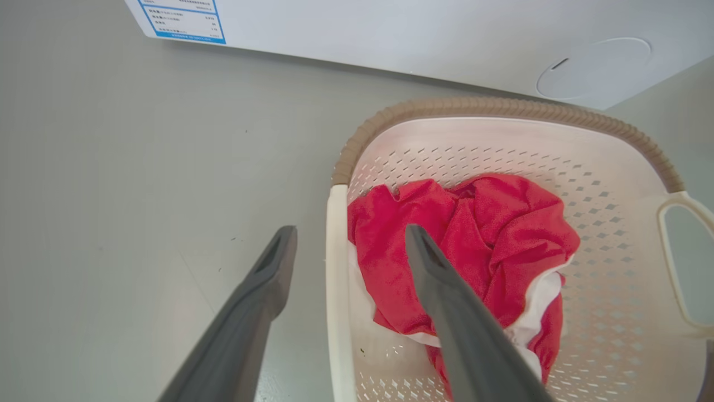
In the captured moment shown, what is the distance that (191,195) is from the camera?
0.831 ft

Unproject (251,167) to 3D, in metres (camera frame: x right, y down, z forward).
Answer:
(-0.097, -0.043, 0.255)

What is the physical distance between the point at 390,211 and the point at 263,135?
13.7 cm

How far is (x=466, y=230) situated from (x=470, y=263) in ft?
0.091

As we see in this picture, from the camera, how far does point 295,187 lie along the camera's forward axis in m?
0.257

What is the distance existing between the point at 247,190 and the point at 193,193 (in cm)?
5.1

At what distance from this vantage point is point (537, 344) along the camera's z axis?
202mm

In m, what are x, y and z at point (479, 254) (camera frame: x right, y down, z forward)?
(0.103, 0.035, 0.225)

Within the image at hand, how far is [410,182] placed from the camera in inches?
9.40

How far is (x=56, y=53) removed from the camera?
238 millimetres

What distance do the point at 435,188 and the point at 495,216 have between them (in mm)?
55

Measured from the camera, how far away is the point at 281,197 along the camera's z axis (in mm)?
255

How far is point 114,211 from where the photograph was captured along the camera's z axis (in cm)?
24.1

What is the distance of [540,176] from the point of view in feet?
0.791

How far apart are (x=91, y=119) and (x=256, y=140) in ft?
0.502

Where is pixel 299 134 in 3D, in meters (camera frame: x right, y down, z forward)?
(-0.052, -0.073, 0.255)

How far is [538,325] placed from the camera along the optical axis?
0.196 m

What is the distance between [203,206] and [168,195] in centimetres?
3.3
